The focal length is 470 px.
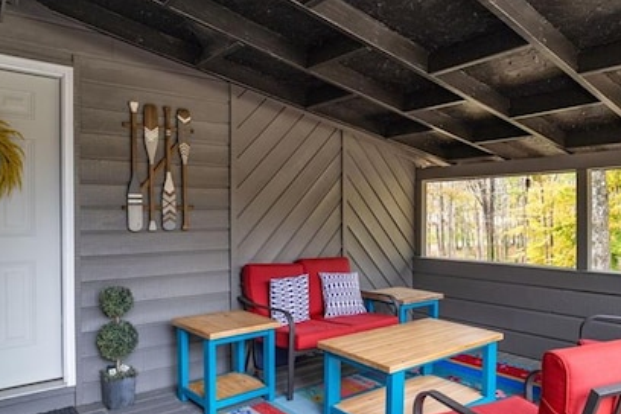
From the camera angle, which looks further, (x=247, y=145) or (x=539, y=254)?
(x=539, y=254)

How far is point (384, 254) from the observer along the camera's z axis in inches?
206

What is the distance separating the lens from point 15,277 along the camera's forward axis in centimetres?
311

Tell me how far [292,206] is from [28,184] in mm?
2136

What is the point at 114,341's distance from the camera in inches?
125

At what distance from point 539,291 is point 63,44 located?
4.46 metres

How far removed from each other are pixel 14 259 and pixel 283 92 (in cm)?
236

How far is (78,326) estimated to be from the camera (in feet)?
10.7

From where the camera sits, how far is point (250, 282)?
3.89 m

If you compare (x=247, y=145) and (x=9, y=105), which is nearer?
(x=9, y=105)

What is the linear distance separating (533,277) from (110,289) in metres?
3.73

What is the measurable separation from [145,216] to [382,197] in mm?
2686

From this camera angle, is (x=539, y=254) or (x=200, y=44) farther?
(x=539, y=254)

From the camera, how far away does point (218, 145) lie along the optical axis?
12.9 ft

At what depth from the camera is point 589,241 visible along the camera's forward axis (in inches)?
165

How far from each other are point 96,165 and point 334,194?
2.26 m

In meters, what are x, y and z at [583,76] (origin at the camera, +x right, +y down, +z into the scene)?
(1.61, -0.76, 2.78)

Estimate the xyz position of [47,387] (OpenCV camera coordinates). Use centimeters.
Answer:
(-176, 121, 312)

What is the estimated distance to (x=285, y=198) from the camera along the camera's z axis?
14.3 feet

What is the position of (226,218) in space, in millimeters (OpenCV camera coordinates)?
(-707, 102, 3943)

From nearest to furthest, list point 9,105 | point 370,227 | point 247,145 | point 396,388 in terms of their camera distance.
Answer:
point 396,388
point 9,105
point 247,145
point 370,227

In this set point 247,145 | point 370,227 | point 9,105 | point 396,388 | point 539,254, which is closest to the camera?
point 396,388

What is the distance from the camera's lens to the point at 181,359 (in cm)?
340
